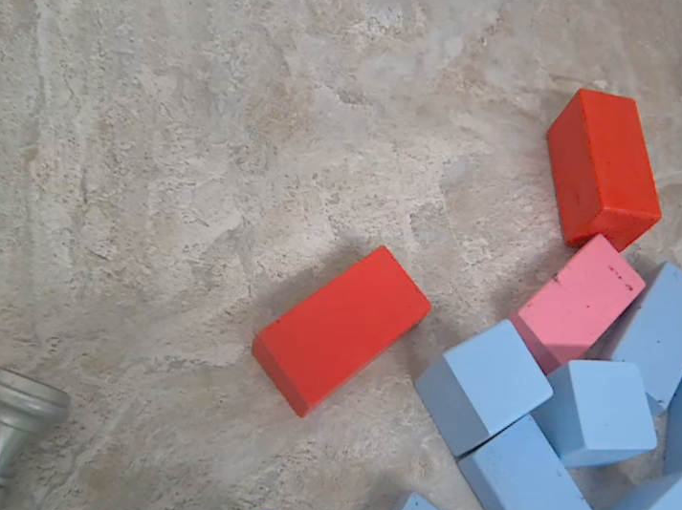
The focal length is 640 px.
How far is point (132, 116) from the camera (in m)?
0.24
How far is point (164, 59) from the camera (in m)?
0.25
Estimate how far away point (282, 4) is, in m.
0.28
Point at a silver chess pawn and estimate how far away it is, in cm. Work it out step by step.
Location: (6, 437)
Edges: (2, 502), (27, 376)
Apparent size = sqrt((27 - 2)^2 + (502 - 376)^2) = 128 px
Physical size: about 3.5 cm
Distance = focal length * physical size / apparent size = 640 * 3.5 / 128 = 17.5 cm
